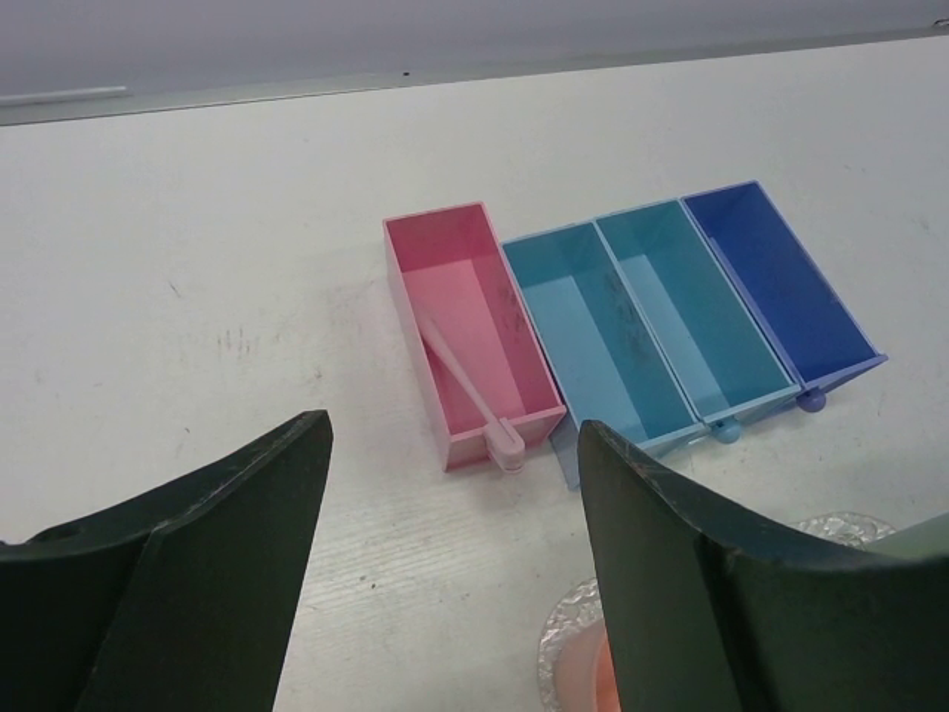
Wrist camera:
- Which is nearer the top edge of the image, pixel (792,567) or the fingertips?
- The fingertips.
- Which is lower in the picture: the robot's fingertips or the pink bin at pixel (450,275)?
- The robot's fingertips.
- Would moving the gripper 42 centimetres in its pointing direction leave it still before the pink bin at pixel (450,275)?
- no
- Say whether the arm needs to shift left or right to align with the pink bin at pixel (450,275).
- Left.
